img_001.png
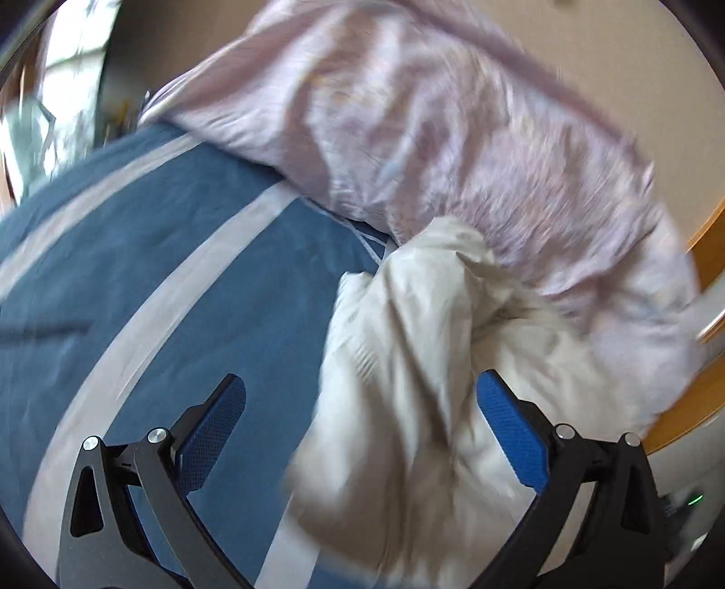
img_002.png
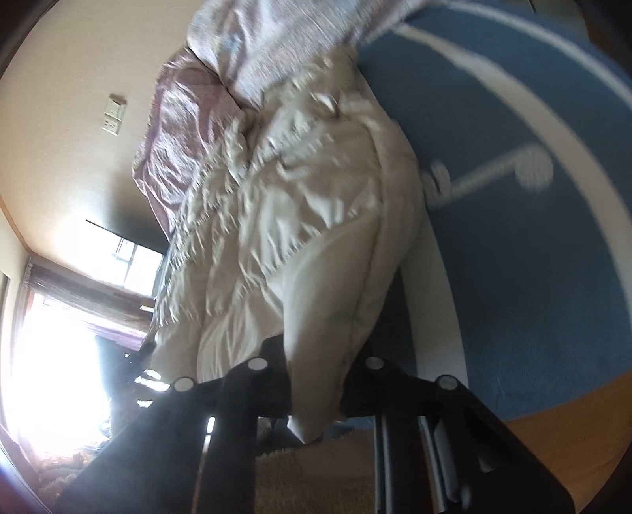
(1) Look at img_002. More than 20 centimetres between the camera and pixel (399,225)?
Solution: no
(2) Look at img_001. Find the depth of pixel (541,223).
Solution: 22.8 centimetres, roughly.
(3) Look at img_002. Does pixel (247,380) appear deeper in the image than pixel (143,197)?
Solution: no
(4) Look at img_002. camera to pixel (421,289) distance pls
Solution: Somewhere near 13.3 centimetres.
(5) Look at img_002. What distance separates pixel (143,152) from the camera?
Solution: 61.6 centimetres or so.
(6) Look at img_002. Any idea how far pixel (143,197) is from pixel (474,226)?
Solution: I get 130.4 centimetres.
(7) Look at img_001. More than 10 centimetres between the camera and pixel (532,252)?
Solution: yes
